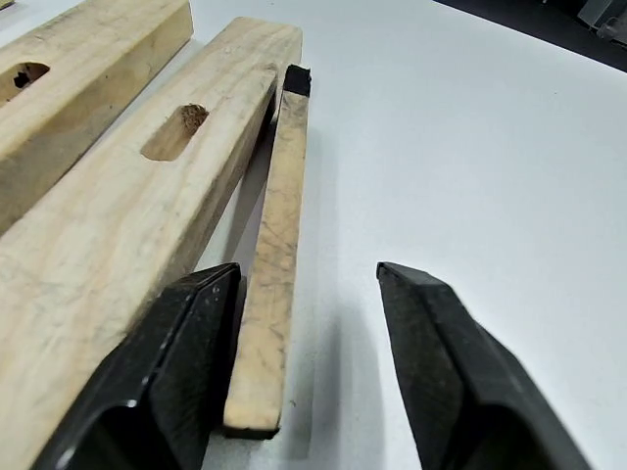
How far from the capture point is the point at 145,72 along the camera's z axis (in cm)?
16.2

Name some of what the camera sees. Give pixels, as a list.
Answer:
- smooth white tabletop (471, 147)

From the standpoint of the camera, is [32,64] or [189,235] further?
[32,64]

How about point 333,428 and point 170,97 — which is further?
point 170,97

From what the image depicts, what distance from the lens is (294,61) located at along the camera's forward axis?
17.8 centimetres

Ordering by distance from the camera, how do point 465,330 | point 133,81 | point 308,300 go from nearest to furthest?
point 465,330, point 308,300, point 133,81

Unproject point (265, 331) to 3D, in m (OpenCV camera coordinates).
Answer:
(-0.011, 0.019, 0.072)

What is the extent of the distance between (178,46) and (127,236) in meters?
0.168

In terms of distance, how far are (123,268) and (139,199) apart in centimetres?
2.5

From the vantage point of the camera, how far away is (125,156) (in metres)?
0.100

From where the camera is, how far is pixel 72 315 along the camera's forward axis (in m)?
0.070

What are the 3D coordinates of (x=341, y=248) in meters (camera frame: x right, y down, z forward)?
(0.013, -0.002, 0.129)

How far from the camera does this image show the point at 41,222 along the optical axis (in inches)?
3.21

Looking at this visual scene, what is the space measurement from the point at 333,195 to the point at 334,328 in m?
0.067

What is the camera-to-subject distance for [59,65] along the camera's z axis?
4.90 inches

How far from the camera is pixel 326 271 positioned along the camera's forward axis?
0.122 m

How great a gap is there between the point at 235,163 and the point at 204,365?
0.081 metres

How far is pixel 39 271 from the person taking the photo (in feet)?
0.242
